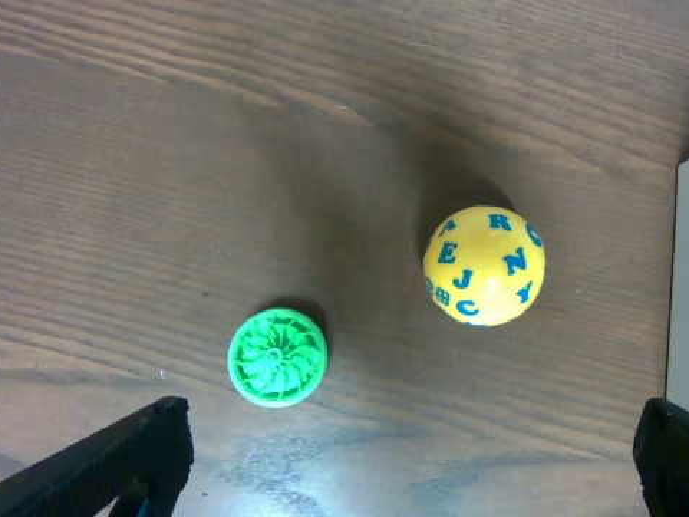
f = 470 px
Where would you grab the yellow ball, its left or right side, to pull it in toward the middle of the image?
Left
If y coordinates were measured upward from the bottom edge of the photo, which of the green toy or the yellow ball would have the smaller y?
The green toy
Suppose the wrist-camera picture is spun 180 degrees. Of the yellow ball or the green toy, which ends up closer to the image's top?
The green toy
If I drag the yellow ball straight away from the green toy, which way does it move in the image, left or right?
Right
